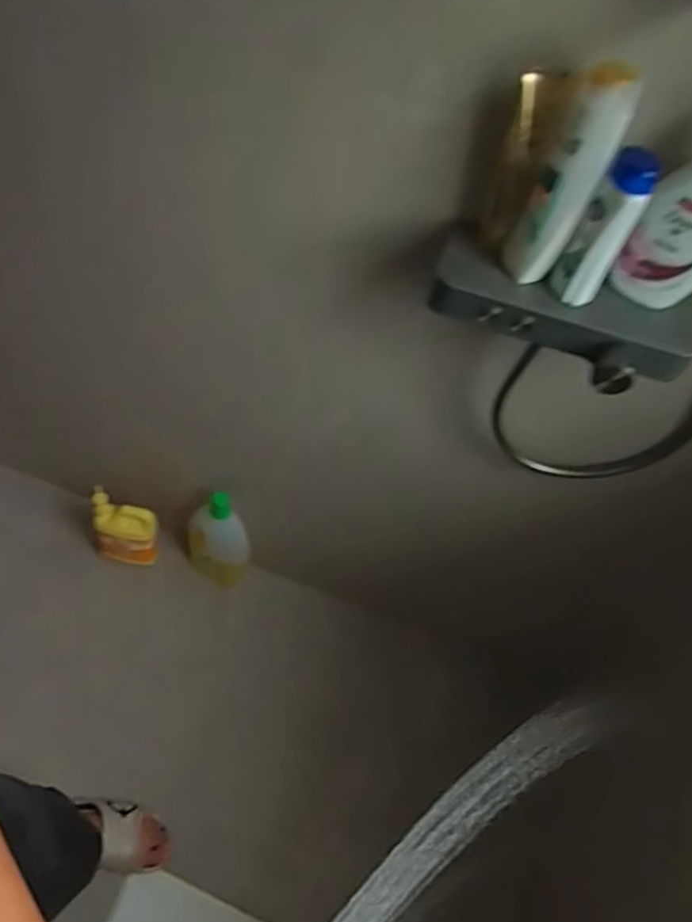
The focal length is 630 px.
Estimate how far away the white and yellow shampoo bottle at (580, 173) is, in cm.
64.7
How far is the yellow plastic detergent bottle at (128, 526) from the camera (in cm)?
159.0
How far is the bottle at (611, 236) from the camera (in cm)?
65.8
